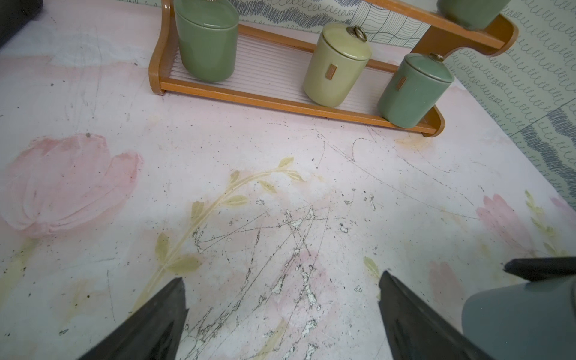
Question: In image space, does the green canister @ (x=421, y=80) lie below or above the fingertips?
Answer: The green canister @ (x=421, y=80) appears above the fingertips in the image.

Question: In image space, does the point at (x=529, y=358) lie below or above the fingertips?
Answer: The point at (x=529, y=358) appears below the fingertips in the image.

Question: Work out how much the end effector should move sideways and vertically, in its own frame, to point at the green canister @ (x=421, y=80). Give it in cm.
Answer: To center the green canister @ (x=421, y=80) on the tool axis, the gripper moves 20.2 cm right and 7.0 cm up.

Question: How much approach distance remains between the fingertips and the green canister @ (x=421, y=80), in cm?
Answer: Depth-wise, along the approach, the green canister @ (x=421, y=80) lies in front of the fingers by 26.1 cm.

